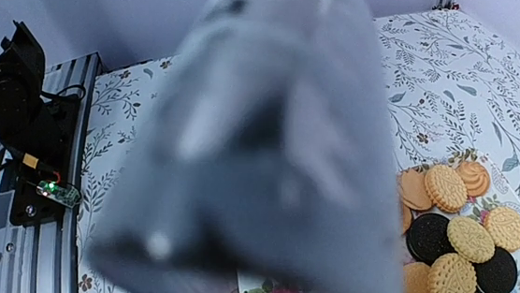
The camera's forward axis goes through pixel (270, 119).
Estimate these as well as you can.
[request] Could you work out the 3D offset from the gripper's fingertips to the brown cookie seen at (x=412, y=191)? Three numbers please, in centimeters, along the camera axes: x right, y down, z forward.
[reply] (12.3, 1.0, 15.9)
